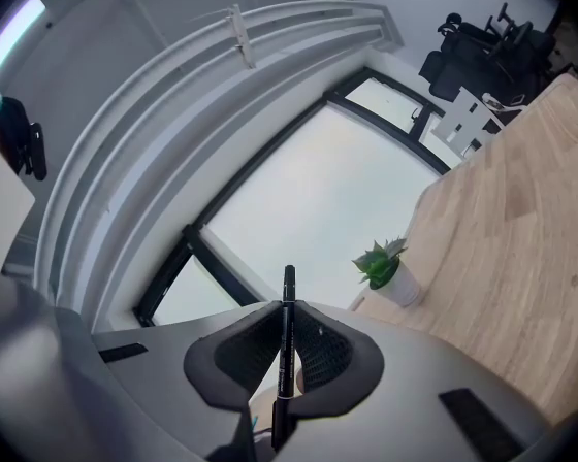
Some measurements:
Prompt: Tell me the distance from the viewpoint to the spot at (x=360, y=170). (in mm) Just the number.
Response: 1052

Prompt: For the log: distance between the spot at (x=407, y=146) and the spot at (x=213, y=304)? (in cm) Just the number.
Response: 193.3

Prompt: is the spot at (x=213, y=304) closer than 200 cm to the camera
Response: Yes

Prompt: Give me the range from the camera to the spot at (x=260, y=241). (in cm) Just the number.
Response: 102.1

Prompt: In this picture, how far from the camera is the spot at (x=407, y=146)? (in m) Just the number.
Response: 1.021

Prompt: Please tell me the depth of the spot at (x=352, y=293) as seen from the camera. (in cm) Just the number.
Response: 89.8

